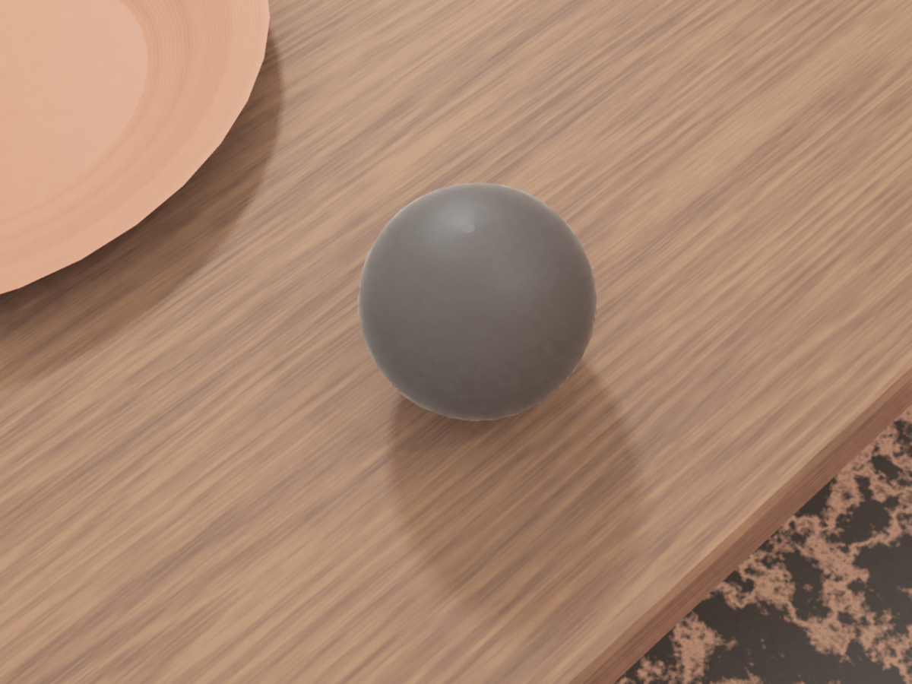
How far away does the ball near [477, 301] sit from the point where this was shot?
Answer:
~30.8 centimetres.
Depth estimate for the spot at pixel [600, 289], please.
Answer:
~38.1 centimetres.
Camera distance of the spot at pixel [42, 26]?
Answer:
~46.5 centimetres.
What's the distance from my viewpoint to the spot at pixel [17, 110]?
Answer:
~44.1 centimetres.
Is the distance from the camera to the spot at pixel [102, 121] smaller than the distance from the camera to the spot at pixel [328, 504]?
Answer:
No.
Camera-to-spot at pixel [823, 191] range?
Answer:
~39.5 centimetres.
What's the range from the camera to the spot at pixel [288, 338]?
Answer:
~38.1 centimetres.
